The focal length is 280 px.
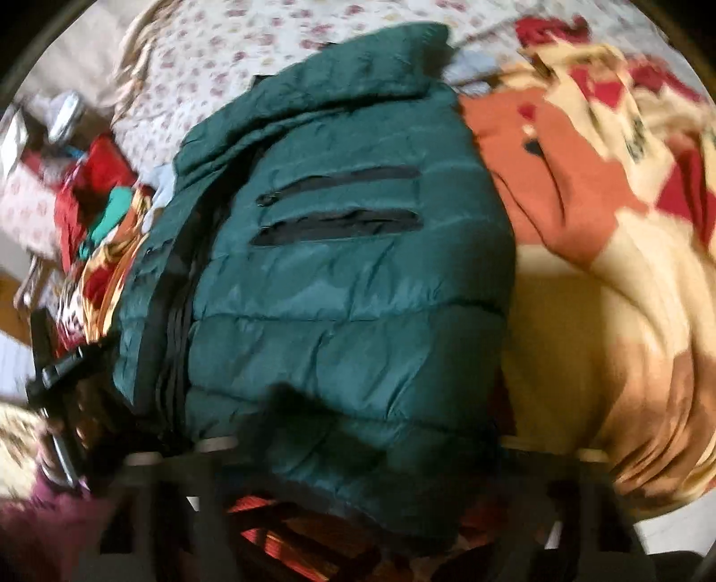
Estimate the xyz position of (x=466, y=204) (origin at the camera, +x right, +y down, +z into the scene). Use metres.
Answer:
(0.054, -0.057, 0.123)

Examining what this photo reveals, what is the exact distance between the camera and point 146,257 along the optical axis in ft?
0.974

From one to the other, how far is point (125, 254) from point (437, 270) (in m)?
0.710

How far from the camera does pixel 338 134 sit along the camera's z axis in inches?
8.03

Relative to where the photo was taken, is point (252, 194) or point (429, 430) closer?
point (429, 430)

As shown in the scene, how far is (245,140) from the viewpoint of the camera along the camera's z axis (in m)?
0.277

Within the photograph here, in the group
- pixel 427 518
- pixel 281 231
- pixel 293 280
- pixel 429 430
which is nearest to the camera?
pixel 427 518

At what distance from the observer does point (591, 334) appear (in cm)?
9.3

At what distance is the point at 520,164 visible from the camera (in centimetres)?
14.5

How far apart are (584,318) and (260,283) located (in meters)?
0.173

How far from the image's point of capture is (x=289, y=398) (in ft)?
0.387

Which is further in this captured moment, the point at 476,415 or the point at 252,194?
the point at 252,194

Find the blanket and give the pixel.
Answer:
(604,268)

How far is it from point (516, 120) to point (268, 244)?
256mm

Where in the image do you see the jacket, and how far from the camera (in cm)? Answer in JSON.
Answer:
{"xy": [340, 286], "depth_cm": 12.7}

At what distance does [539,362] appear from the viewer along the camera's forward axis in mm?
105

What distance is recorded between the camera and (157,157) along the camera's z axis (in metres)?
0.546

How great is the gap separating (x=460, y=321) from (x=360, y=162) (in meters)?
0.135

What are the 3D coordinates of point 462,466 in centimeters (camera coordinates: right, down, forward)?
(3.5, 5.0, 7.9)
